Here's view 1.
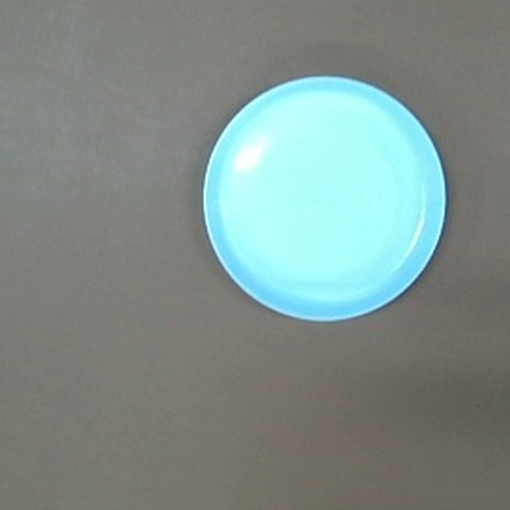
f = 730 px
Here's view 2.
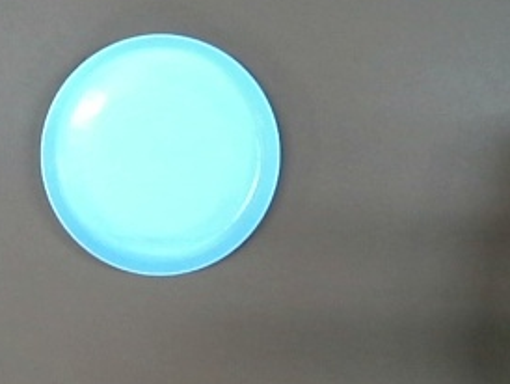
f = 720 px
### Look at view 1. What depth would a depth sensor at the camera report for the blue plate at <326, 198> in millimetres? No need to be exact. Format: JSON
{"result_mm": 571}

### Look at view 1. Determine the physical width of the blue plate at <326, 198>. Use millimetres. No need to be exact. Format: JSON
{"result_mm": 187}

